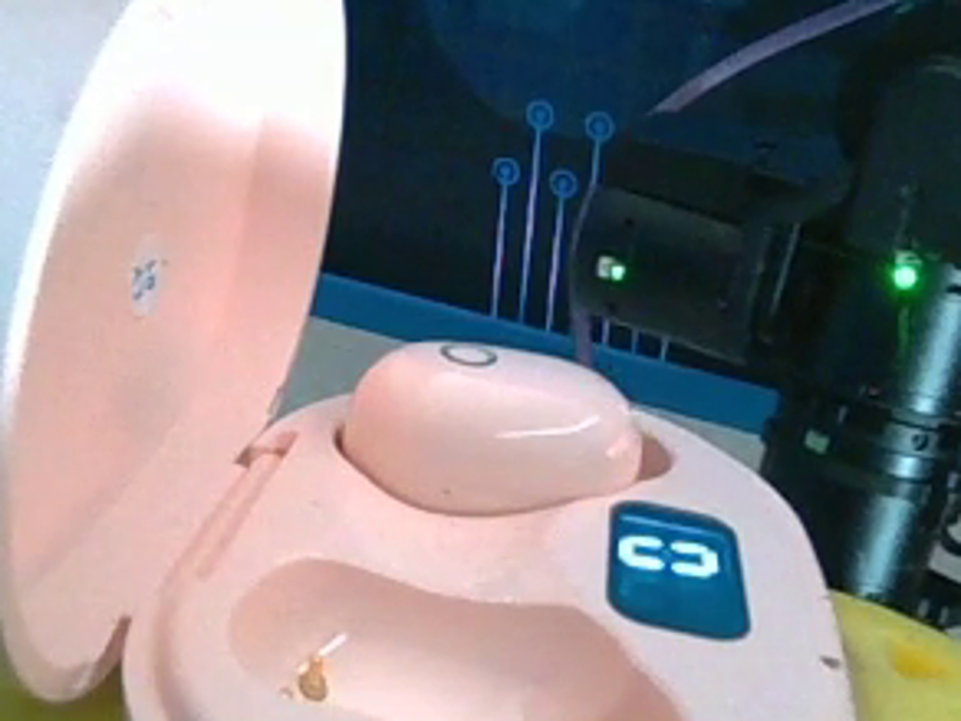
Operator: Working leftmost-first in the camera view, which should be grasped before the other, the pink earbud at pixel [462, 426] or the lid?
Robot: The lid
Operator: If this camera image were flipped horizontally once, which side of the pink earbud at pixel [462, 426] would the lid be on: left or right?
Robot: Right
